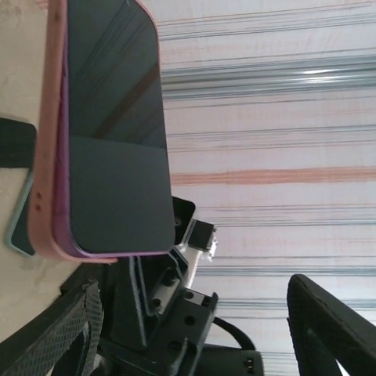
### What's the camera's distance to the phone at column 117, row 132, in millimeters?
139 millimeters

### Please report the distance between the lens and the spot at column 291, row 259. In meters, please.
0.714 meters

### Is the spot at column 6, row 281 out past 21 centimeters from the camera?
Yep

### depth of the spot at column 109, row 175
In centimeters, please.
13.0 centimeters

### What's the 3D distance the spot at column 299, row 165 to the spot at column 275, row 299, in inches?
12.8 inches

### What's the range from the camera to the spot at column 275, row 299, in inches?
27.7 inches

